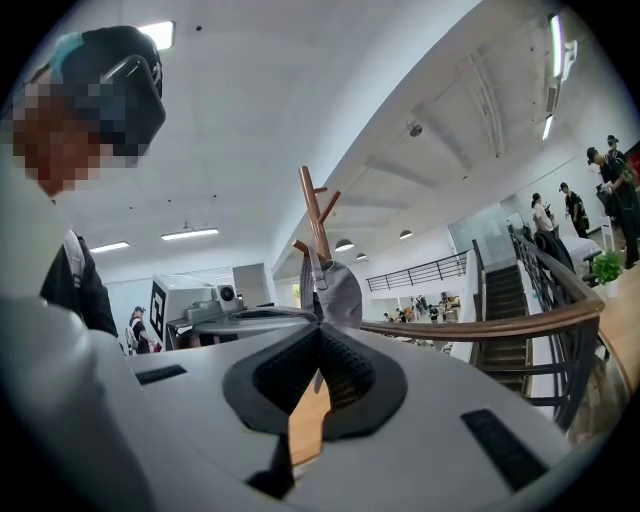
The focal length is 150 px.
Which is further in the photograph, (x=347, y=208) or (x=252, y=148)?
(x=347, y=208)

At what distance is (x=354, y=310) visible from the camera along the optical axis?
0.955ft

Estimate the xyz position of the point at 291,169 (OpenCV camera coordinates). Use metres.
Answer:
(-0.417, -1.177, 1.956)

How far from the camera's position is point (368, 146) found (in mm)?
850

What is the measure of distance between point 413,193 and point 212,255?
6.212 metres

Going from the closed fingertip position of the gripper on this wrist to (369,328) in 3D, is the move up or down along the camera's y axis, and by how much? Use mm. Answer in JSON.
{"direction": "down", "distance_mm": 490}

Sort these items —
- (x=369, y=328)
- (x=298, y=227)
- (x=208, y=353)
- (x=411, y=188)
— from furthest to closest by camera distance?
(x=411, y=188) > (x=298, y=227) > (x=369, y=328) > (x=208, y=353)

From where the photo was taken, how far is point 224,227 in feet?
12.019

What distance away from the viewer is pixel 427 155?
266.3 cm

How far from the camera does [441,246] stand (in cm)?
449.3

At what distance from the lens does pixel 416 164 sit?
2979 millimetres

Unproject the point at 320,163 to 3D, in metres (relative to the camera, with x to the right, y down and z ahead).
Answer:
(-0.005, -0.788, 1.219)

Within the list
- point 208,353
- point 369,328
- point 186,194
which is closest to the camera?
point 208,353

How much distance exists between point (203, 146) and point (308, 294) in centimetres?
288.2

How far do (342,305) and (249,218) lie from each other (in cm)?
415.0

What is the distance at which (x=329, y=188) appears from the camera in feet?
4.077

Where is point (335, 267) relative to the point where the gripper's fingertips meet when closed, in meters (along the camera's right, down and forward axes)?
(0.038, -0.022, 0.216)

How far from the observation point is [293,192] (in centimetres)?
192.5

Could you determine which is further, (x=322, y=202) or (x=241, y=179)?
(x=241, y=179)

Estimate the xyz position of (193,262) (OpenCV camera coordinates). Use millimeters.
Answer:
(-3306, 250, 3239)

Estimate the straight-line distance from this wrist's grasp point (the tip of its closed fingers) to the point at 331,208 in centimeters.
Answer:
31.3

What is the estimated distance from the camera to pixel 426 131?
2.008m

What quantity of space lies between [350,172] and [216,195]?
3.062 meters

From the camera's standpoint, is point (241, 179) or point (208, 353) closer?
point (208, 353)

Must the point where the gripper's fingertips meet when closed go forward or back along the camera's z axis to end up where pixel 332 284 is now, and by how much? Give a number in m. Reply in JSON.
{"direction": "forward", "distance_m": 0.186}

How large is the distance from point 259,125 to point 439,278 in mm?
6620

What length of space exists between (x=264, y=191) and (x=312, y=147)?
86.22 inches
